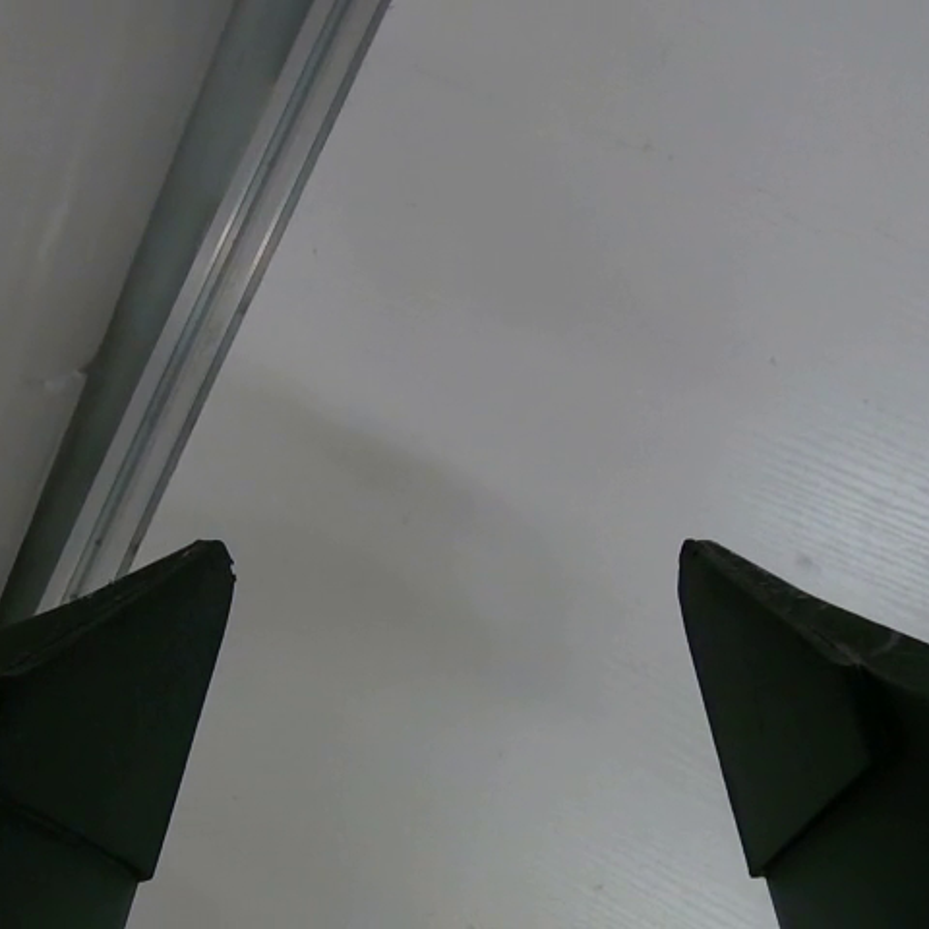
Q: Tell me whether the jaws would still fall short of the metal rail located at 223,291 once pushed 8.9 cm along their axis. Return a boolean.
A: True
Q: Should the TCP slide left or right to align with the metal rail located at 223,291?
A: left
